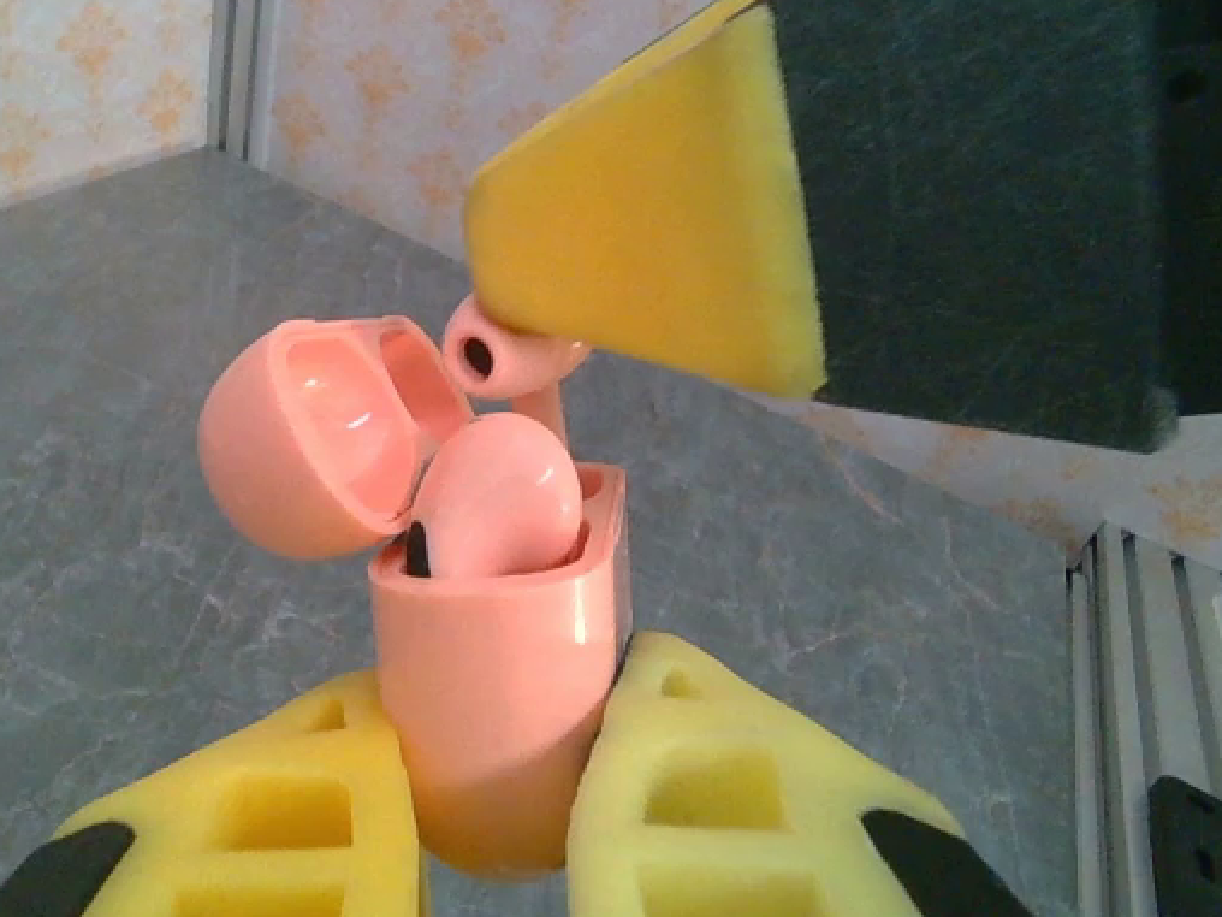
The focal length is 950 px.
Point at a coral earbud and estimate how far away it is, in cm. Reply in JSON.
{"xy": [501, 497], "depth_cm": 8.0}
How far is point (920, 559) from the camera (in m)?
0.541
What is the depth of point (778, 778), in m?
0.065
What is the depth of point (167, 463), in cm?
47.4
